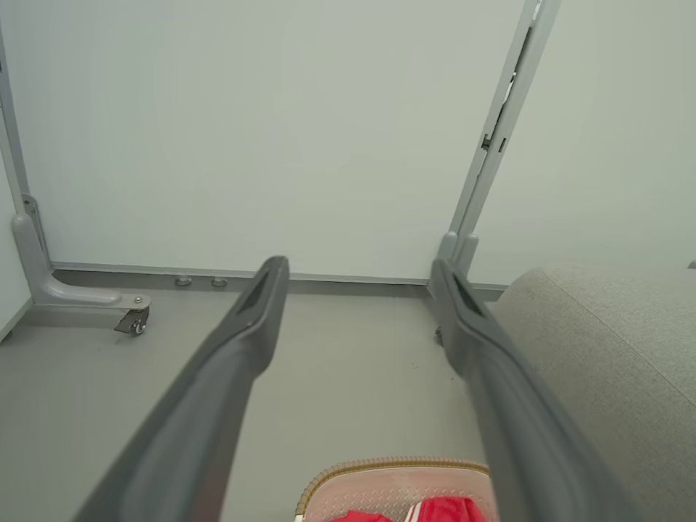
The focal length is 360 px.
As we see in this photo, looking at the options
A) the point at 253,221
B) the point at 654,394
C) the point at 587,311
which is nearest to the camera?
the point at 654,394

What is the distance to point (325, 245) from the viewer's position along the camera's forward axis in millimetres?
897

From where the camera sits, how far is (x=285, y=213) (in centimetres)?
83.0

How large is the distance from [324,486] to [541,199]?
875mm

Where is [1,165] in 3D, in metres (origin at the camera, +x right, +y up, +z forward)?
(-0.566, 0.155, 0.553)

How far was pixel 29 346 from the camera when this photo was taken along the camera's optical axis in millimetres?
682

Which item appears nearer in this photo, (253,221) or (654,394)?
(654,394)

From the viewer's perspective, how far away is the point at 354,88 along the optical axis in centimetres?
71.7

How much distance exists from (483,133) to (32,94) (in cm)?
91.8

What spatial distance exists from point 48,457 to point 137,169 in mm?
522

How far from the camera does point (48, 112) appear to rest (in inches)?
24.64

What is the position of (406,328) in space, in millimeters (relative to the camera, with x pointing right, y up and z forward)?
(156, -175, 935)

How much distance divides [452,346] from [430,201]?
33.09 inches

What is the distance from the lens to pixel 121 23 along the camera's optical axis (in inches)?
22.91

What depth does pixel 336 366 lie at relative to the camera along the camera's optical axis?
78.2 centimetres

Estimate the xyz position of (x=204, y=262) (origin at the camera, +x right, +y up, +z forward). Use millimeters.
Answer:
(-342, -2, 856)

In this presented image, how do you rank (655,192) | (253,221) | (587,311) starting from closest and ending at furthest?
1. (587,311)
2. (253,221)
3. (655,192)

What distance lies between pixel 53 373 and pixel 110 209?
33.5 cm

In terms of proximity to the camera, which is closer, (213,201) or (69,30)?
(69,30)

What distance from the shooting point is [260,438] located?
0.617 meters

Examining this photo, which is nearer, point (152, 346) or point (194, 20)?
point (194, 20)

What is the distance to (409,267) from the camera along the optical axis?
0.984 metres

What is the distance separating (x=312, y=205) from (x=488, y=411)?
0.786 metres
